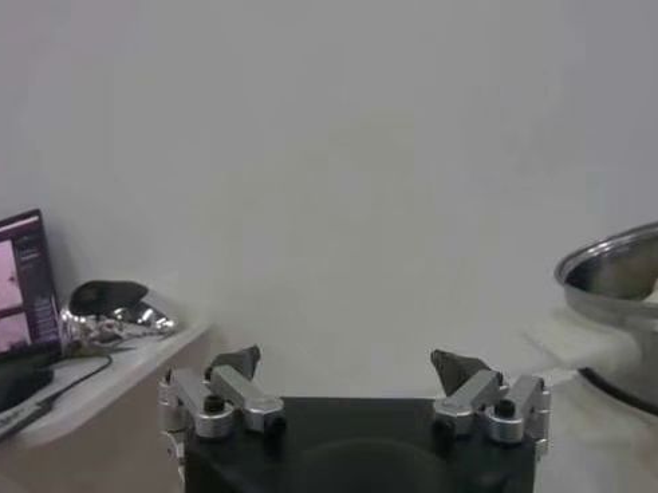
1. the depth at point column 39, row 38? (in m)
Roughly 0.681 meters from the viewpoint.
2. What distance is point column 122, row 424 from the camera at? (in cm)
Its depth is about 74.0 centimeters.
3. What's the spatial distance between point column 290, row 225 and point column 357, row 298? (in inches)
Approximately 5.9 inches.
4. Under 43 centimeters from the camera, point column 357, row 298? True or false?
false
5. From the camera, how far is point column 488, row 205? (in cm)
About 62.9 centimeters from the camera.
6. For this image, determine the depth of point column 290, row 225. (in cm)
Roughly 66.6 centimeters from the viewpoint.
